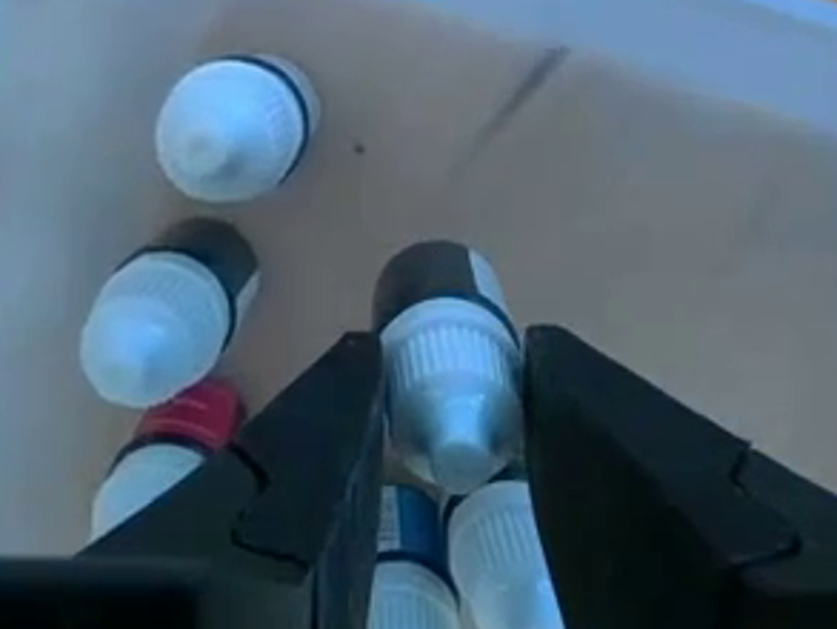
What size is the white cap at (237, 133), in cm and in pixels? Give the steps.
True span ≈ 1.8 cm
Edge pixels: (237, 58), (237, 201)
Span in pixels = 201 - 58 = 143 px
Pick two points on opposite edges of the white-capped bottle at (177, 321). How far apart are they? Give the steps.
True span ≈ 1.7 cm
Edge pixels: (122, 266), (217, 361)
Span in pixels = √((217 - 122)² + (361 - 266)²) = 134 px
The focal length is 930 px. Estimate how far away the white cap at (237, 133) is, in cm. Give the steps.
Distance = focal length × true span / span in pixels = 930 × 1.8 / 143 = 11.7 cm
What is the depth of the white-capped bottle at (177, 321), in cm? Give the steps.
Distance = focal length × true span / span in pixels = 930 × 1.7 / 134 = 11.8 cm
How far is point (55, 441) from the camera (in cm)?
16.0
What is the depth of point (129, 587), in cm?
3.4
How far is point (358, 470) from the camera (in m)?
0.074
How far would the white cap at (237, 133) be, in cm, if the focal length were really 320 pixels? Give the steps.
Distance = focal length × true span / span in pixels = 320 × 1.8 / 143 = 4.0 cm
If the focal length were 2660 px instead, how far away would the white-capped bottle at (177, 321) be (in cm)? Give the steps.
Distance = focal length × true span / span in pixels = 2660 × 1.7 / 134 = 33.7 cm
